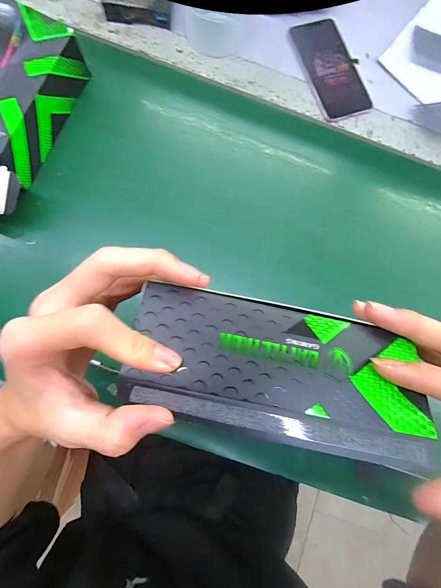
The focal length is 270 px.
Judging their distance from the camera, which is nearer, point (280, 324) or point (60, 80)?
point (280, 324)

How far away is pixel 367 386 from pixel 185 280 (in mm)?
111

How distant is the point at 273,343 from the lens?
5.65 inches

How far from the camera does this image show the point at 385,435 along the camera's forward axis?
0.131 m

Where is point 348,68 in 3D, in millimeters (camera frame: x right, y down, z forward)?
(184, -323, 383)

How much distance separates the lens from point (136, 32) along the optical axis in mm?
367

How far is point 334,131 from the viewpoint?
0.377 metres

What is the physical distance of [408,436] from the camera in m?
0.129

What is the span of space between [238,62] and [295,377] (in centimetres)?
43.9

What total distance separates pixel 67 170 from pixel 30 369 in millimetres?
304

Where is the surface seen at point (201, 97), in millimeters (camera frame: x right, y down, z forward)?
(-25, -267, 363)

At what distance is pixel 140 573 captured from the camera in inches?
10.58

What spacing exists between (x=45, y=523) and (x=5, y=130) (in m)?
0.427

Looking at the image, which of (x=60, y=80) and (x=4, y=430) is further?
(x=60, y=80)

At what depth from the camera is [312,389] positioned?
13.7 centimetres

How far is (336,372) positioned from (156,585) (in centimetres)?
29.3

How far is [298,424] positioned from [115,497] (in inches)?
14.36

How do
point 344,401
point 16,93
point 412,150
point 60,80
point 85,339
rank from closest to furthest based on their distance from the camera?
1. point 85,339
2. point 344,401
3. point 16,93
4. point 60,80
5. point 412,150

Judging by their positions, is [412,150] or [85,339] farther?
[412,150]

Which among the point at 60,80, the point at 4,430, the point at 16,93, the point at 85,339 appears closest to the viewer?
the point at 85,339

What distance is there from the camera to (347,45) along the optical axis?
1.295 ft

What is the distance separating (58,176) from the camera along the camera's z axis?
0.337m

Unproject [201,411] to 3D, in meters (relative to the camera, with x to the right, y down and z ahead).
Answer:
(-0.009, 0.058, 0.132)
